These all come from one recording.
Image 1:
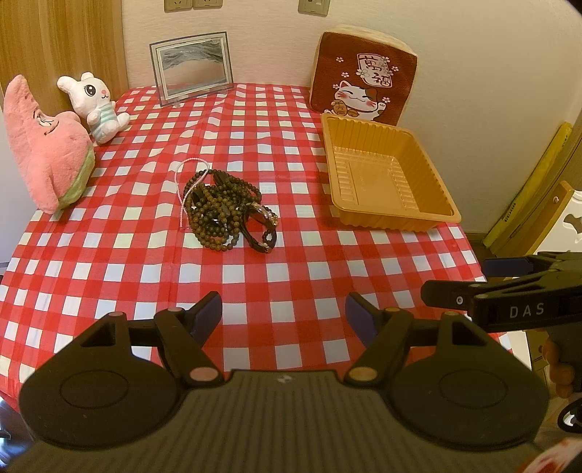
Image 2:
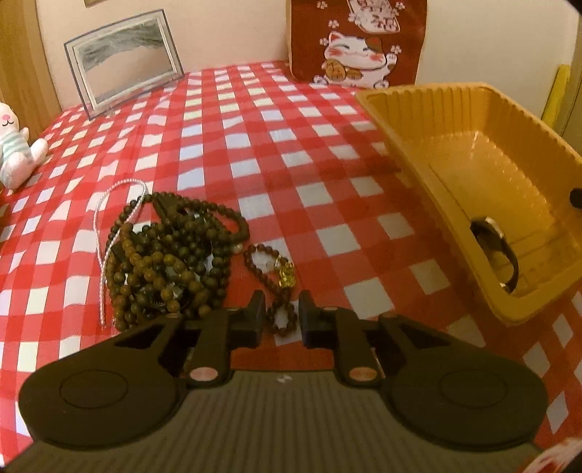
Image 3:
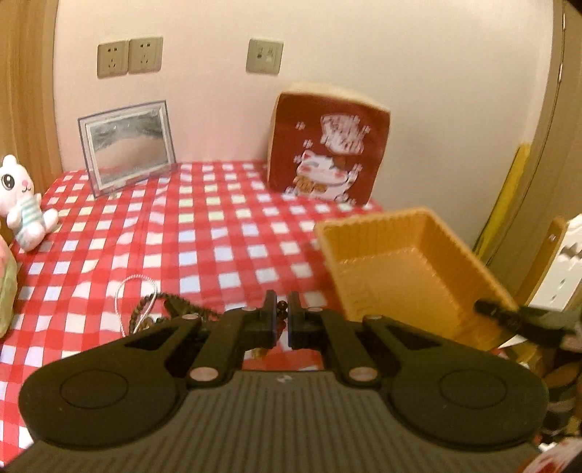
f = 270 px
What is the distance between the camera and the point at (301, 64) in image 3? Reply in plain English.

About 61.7 centimeters from the camera.

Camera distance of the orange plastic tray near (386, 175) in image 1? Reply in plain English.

Approximately 50.9 centimeters.

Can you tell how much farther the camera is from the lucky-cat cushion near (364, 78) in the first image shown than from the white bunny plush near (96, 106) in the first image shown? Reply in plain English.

My estimate is 14.0 centimeters.

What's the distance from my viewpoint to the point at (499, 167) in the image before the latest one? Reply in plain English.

Maybe 24.0 centimeters.

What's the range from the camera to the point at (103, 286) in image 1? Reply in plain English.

Roughly 29.4 centimeters from the viewpoint.

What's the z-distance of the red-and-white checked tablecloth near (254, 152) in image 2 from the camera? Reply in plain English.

28.8 centimeters.

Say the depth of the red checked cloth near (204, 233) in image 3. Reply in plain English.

Somewhere near 44.9 centimeters.

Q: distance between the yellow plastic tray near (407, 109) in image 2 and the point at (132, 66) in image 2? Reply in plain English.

Estimated: 49.4 centimeters.

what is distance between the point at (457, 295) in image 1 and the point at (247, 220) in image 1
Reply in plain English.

It's about 30.3 centimeters.

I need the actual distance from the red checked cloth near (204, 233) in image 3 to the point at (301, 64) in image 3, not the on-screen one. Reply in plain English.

Just about 50.4 centimeters.

